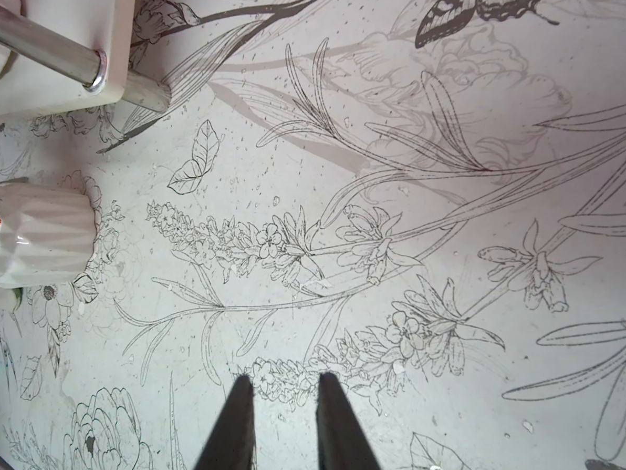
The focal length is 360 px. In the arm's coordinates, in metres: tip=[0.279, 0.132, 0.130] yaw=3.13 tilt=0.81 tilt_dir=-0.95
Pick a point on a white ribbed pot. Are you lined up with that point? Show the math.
White ribbed pot: at (44, 238)
Where the gripper would land if lowered straight down: (400, 326)
Error right in the picture ~ -0.294 m
Error up in the picture ~ 0.049 m
Picture right, in the arm's axes = (cos(yaw), sin(yaw)) = (cos(3.13), sin(3.13)) = (-1.000, 0.012)
Picture up, in the arm's axes = (-sin(yaw), cos(yaw)) = (-0.012, -1.000)
Move = error right * picture right + error up * picture up = -0.294 * (-1.000, 0.012) + 0.049 * (-0.012, -1.000) = (0.293, -0.053) m
Goal = tip + move = (0.279, 0.132) + (0.293, -0.053) = (0.572, 0.079) m
Length of the move = sqrt(0.293**2 + (-0.053)**2) = 0.298 m
Lined up (within 0.02 m)? 0.298 >= 0.02, so no
